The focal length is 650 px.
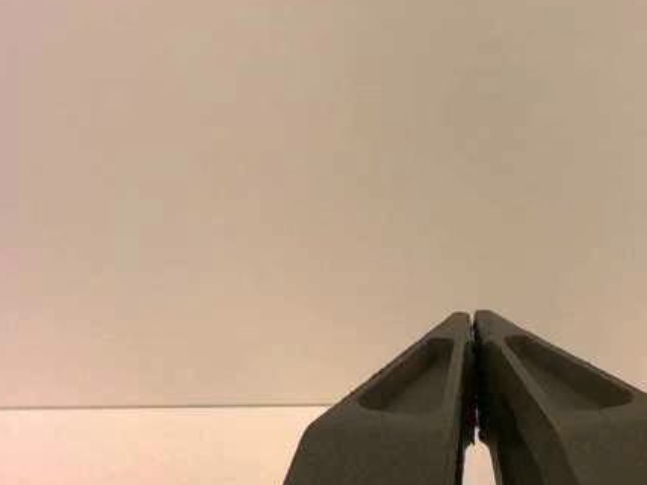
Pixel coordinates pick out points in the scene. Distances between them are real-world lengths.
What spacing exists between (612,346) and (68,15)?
586 mm

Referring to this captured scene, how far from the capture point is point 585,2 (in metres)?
0.497

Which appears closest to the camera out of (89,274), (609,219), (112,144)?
(609,219)

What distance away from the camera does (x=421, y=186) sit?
1.910 feet

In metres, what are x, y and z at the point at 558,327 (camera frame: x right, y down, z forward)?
(0.235, 0.085, 0.614)

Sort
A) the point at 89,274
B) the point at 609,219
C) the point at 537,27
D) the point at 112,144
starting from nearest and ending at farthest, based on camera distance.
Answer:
the point at 537,27 < the point at 609,219 < the point at 112,144 < the point at 89,274

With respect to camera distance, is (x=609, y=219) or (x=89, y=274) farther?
(x=89, y=274)

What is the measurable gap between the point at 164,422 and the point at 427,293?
317mm

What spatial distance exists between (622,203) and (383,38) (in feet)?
0.859

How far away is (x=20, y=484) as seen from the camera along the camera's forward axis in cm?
67.3

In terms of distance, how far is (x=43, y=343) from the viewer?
2.394 ft

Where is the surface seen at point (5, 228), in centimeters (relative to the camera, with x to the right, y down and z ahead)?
(-30.2, -1.4, 67.9)

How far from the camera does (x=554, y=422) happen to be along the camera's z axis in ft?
0.261

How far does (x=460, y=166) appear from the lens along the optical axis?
56.9cm

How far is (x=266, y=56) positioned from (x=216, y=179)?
0.408 ft

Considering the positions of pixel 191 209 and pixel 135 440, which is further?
pixel 135 440

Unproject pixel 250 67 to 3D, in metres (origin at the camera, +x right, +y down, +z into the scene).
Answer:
(-0.060, -0.151, 0.567)

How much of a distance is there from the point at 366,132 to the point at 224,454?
34.8 cm

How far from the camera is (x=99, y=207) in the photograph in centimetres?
65.0

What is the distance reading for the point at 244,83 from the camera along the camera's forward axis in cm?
57.4

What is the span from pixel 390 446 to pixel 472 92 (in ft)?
1.650

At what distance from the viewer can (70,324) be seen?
28.05 inches

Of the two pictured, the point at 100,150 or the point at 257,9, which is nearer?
the point at 257,9
